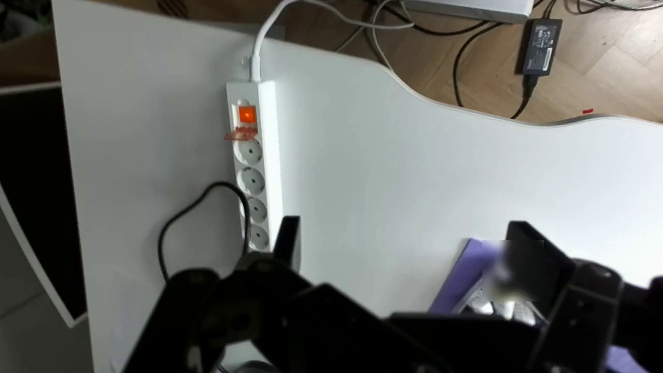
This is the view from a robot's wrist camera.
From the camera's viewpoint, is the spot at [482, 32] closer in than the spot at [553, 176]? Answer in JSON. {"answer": false}
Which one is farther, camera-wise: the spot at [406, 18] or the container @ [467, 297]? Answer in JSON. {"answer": "spot at [406, 18]"}
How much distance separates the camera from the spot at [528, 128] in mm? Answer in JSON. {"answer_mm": 422}
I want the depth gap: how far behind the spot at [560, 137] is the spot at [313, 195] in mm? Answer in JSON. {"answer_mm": 115}
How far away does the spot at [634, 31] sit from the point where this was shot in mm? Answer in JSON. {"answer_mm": 974}
